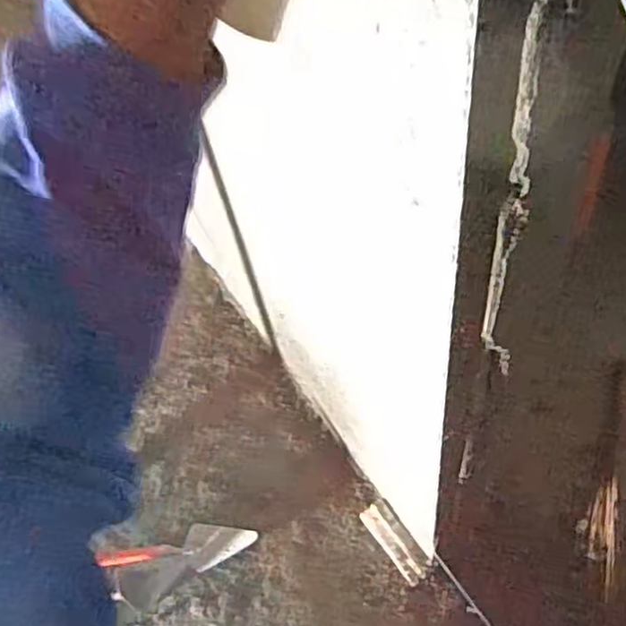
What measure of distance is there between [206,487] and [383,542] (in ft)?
1.406

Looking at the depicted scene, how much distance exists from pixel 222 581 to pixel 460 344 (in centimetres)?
103.1

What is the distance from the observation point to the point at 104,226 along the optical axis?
0.271 meters

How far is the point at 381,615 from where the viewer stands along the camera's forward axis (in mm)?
1408

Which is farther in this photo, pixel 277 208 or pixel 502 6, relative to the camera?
pixel 277 208

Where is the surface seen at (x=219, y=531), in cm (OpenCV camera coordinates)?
(-20.7, 48.2, 154.7)

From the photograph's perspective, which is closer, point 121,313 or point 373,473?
point 121,313

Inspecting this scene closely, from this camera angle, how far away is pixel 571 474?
154.5 centimetres

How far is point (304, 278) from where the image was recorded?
4.510 ft

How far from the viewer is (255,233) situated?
4.465ft

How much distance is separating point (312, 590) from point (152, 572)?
0.344 meters

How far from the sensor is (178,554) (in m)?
1.535

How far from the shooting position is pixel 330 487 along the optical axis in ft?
5.175

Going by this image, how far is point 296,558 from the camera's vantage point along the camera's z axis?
1491 mm

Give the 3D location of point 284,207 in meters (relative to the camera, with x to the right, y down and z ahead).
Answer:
(-0.045, -0.176, 1.316)

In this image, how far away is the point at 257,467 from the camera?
1639 mm

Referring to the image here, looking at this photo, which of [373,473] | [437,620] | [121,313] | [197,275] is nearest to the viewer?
[121,313]

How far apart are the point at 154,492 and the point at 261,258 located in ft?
2.072

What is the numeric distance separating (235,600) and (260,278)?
26.56 inches

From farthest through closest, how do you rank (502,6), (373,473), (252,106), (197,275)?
(197,275), (373,473), (252,106), (502,6)

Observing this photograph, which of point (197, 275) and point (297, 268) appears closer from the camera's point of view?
point (297, 268)

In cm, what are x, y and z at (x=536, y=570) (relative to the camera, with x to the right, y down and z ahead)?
(49.8, 57.5, 147.5)

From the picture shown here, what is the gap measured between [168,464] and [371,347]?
1.967 ft
